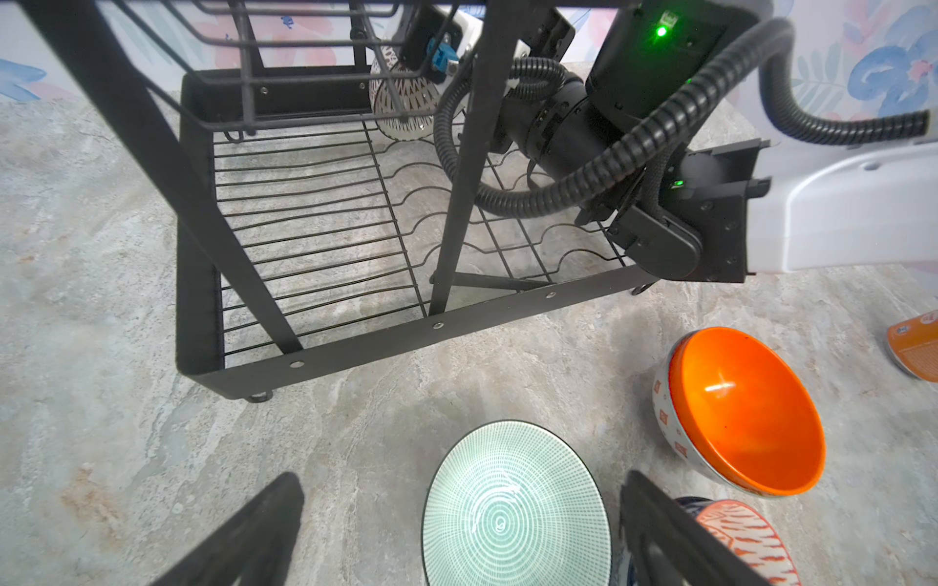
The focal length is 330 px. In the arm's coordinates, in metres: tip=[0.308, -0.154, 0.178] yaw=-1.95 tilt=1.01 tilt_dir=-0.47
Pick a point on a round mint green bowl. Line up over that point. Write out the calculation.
Round mint green bowl: pixel (516, 507)
Going straight down, the gripper lands at: (430, 499)
Gap right in the picture ≈ 0.065 m
Gap up in the picture ≈ -0.003 m
Picture right, in the arm's axes = (cos(yaw), sin(yaw)) = (cos(-1.95), sin(-1.95)) = (-0.370, -0.929)
Picture up, in the arm's axes = (-sin(yaw), cos(yaw)) = (0.929, -0.370)
Move = gap right × picture right + gap up × picture up = 0.065 × (-0.370, -0.929) + (-0.003) × (0.929, -0.370) = (-0.027, -0.059) m
Target = tip + move = (0.308, -0.154) + (-0.027, -0.059) = (0.281, -0.213) m
Distance to move = √((-0.027)² + (-0.059)²) = 0.065 m
Lined up before moving (within 0.02 m)? 0.065 ≥ 0.02, so no
